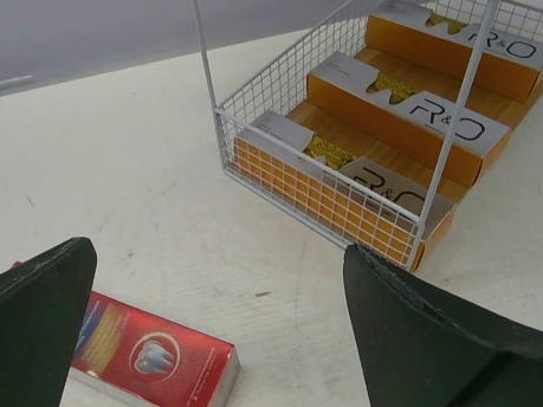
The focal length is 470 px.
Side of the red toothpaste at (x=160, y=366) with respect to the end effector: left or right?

Looks like left.

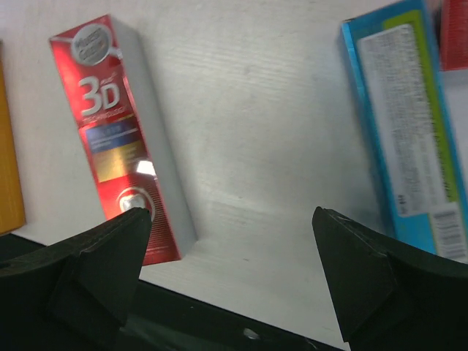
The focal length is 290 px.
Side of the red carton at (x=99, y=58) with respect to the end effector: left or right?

Looks like left.

